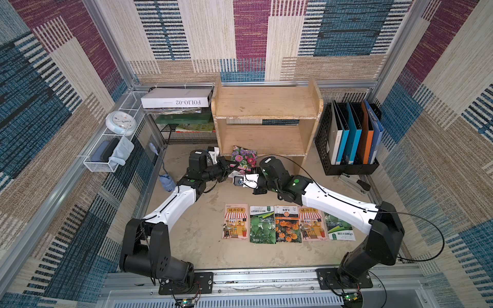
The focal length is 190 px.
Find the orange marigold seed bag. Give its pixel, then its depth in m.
(287, 229), 0.877 m
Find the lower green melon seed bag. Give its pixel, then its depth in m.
(263, 230), 0.874 m
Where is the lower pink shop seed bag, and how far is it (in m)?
(235, 225), 0.893 m
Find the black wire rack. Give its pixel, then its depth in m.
(195, 125), 1.039 m
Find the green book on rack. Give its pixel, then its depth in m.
(185, 121), 0.953 m
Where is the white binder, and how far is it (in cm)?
(335, 136), 86.6 cm
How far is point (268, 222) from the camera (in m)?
0.90
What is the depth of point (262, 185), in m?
0.68
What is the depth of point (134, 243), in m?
0.44
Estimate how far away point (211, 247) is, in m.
0.83
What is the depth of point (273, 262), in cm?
79.9
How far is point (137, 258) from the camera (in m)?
0.44
